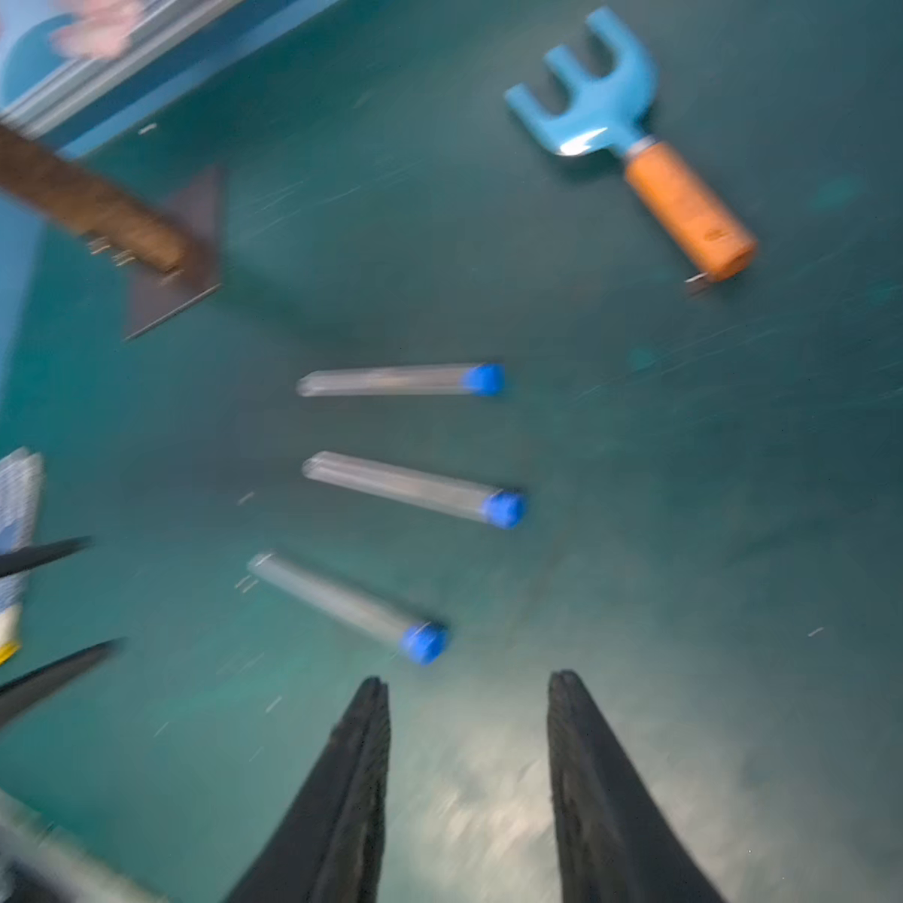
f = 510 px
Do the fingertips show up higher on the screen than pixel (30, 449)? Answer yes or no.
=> no
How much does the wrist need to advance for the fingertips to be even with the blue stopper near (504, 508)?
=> 6.9 inches
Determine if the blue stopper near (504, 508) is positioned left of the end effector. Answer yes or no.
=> no
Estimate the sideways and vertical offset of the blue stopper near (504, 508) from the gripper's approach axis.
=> 1.0 inches right, 3.2 inches down
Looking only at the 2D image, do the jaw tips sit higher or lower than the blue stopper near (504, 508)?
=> lower
